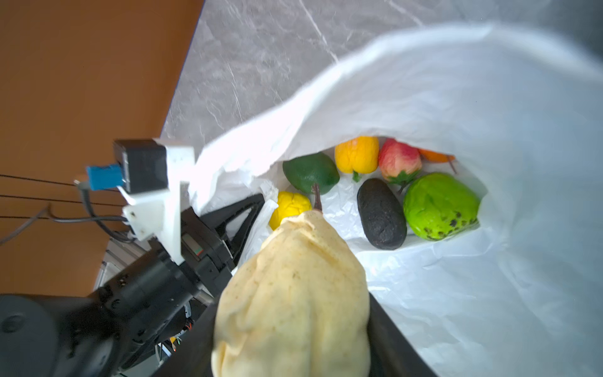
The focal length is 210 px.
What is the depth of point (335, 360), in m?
0.076
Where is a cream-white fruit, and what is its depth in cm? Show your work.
Position in the image: (293, 287)
Opposite edges: (222, 293), (368, 293)
Apparent size = 368 - 222 = 146 px
True size ≈ 6.2 cm
Distance from the camera = focal length · true size / apparent size = 210 · 6.2 / 146 = 8.9 cm
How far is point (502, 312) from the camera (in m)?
0.238
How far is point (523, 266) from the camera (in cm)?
23.8
